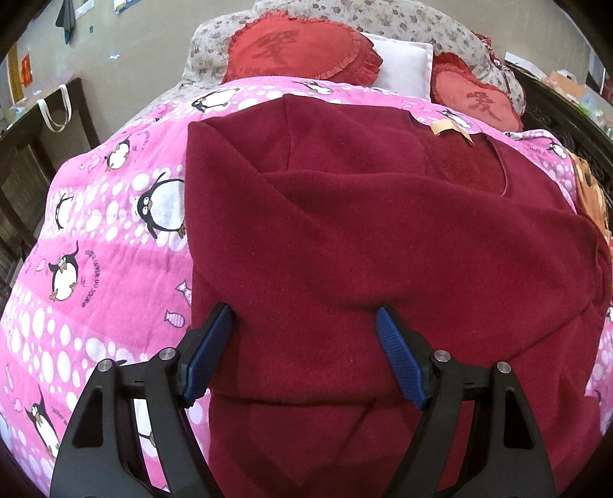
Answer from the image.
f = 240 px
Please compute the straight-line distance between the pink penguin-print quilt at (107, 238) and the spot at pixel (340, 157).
About 19 centimeters.
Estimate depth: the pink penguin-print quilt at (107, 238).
Close to 14 centimeters.
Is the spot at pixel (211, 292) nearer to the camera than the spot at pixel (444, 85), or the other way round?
Closer: the spot at pixel (211, 292)
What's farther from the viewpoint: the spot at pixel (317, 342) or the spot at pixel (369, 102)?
The spot at pixel (369, 102) is the farther one.
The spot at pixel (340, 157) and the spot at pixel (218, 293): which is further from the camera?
The spot at pixel (340, 157), it's more distant.
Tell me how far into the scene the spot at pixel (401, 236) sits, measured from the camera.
Estimated at 12 centimeters.
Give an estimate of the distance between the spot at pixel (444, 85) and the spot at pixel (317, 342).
I get 81 centimeters.
